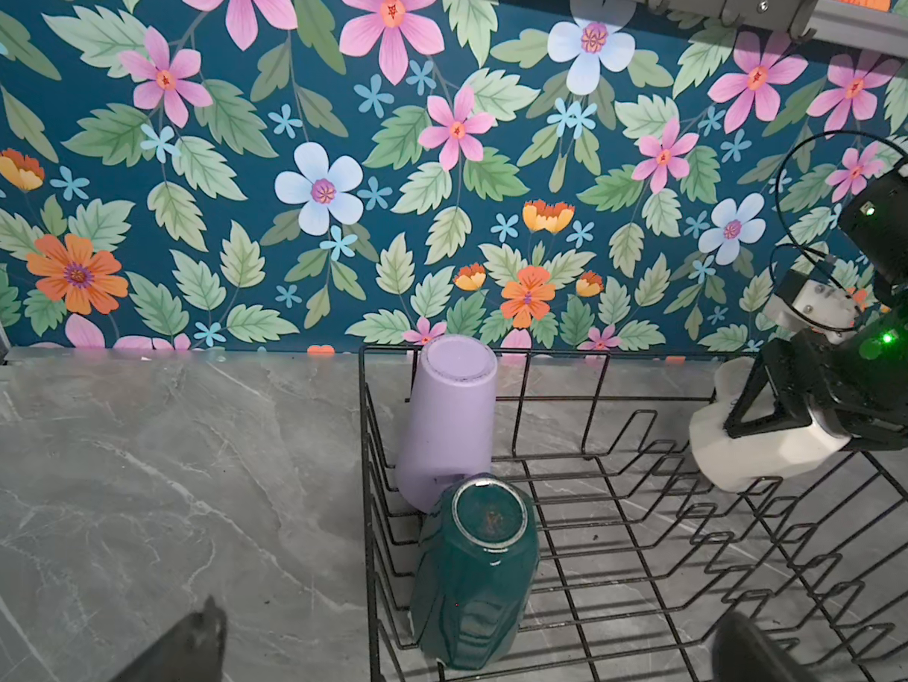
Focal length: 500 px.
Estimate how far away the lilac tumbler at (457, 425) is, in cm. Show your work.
True size: about 7.4 cm
Opposite edges: (399, 421), (492, 428)
Apparent size = sqrt((492 - 399)^2 + (428 - 421)^2) = 93 px
Distance from the camera = focal length * true size / apparent size = 500 * 7.4 / 93 = 39.8 cm
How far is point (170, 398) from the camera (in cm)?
51.0
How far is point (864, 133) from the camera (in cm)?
56.5
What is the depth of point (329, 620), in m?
0.38
